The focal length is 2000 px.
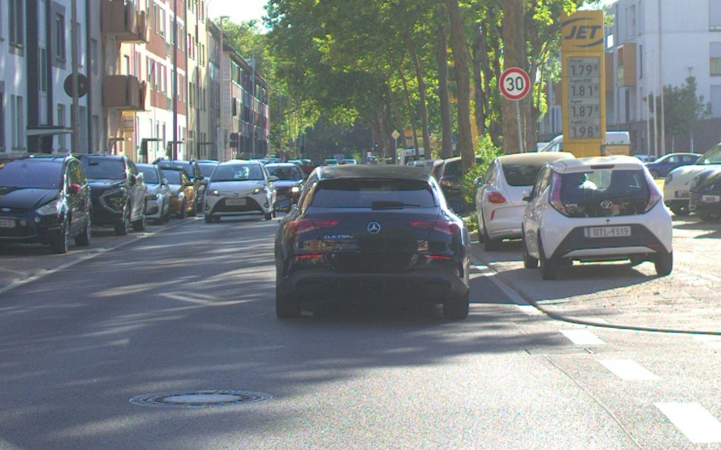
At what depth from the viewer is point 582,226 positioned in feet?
79.1

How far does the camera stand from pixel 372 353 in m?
15.0

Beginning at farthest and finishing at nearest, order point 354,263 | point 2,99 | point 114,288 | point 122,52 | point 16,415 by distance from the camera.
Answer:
point 122,52, point 2,99, point 114,288, point 354,263, point 16,415

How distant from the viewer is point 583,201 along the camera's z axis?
953 inches

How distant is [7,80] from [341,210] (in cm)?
3423

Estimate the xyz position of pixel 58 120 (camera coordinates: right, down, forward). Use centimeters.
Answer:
(-853, -295, 5663)

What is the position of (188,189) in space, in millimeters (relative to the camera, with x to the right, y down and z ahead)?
(-4550, -951, 53100)

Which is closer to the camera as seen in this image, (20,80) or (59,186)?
(59,186)

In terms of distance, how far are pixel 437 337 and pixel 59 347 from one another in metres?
3.09

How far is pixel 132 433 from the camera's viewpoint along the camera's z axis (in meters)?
10.6

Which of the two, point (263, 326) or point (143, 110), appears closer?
point (263, 326)

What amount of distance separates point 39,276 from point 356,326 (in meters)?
10.7

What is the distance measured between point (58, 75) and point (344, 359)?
4402 centimetres

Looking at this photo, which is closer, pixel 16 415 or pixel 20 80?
pixel 16 415

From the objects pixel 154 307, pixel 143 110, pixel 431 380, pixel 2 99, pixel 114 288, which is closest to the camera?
pixel 431 380

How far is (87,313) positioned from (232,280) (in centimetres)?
485

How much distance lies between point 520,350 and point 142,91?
58.1 metres

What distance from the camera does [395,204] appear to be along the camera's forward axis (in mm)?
17501

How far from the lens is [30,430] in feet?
35.3

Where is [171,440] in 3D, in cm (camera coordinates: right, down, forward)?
(-96, 110, 1026)

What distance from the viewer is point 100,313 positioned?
1984 centimetres

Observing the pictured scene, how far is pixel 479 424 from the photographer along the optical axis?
10.9 m

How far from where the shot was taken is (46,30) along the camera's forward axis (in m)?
56.2
